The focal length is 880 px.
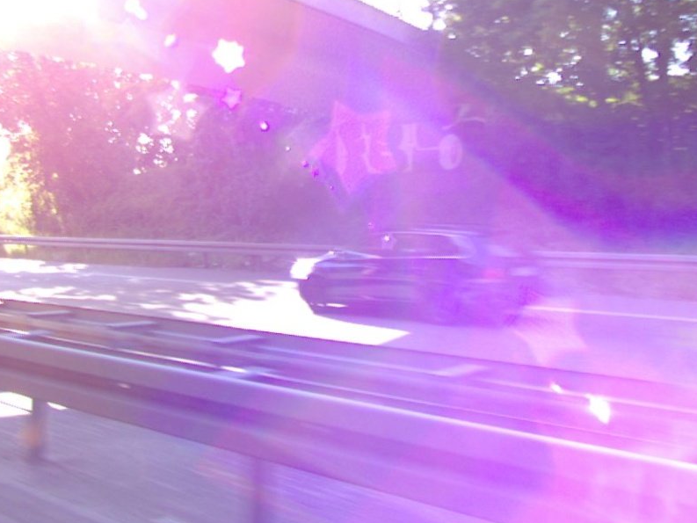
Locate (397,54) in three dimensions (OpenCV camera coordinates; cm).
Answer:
(126, -520, 2225)

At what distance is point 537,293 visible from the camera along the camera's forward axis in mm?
12091

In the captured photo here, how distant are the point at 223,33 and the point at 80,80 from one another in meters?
20.6

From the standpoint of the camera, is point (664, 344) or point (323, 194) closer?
point (664, 344)

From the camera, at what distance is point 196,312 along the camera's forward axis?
1525 centimetres

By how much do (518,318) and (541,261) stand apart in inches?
34.4

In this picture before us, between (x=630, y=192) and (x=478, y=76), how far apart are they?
177 inches

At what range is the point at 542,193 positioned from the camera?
21943mm

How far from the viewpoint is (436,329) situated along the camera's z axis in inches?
503

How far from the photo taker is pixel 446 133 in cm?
2955

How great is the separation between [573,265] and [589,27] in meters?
9.63

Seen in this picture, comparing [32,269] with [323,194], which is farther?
[323,194]

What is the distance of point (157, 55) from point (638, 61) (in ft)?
37.6

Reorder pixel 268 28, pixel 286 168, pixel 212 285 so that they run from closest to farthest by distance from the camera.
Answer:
pixel 268 28
pixel 212 285
pixel 286 168

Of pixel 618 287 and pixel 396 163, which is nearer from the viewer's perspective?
pixel 618 287

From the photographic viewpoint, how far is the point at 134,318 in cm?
1446

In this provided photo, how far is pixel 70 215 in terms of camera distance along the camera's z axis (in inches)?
1499

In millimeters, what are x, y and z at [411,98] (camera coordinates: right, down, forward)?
(1933, -4839, 26477)

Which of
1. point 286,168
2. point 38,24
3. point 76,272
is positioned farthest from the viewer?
point 286,168

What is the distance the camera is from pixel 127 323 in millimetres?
14031

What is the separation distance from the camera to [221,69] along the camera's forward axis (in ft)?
66.2

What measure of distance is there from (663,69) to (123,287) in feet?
43.4

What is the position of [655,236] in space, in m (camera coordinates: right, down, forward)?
(7.21, -0.60, 20.69)
